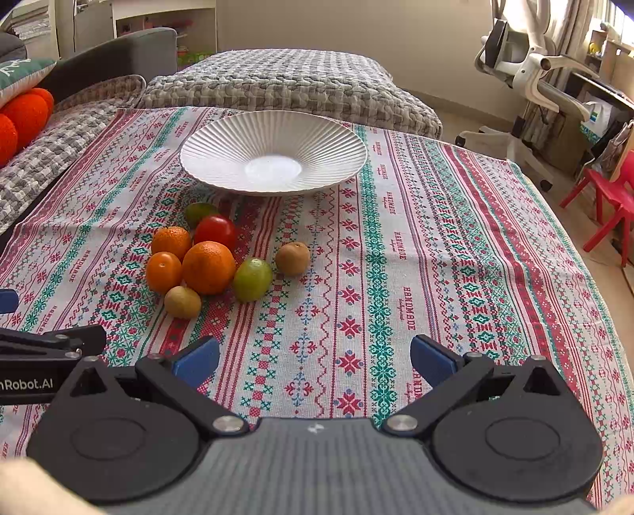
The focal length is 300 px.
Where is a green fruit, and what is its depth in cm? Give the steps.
Position in the image: (254, 276)
Endpoints: (242, 301), (261, 259)
Size in pixels = sqrt((261 - 242)^2 + (301 - 259)^2) = 46 px
Actual size ≈ 3.4 cm
Distance from the camera = focal length * actual size / size in pixels = 300 * 3.4 / 46 = 22.2 cm
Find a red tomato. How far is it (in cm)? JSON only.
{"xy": [214, 227], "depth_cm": 23.0}
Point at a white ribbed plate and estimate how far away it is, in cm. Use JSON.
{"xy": [258, 152], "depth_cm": 34.9}
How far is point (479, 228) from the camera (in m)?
0.301
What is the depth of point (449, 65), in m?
1.446
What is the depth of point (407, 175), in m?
0.362
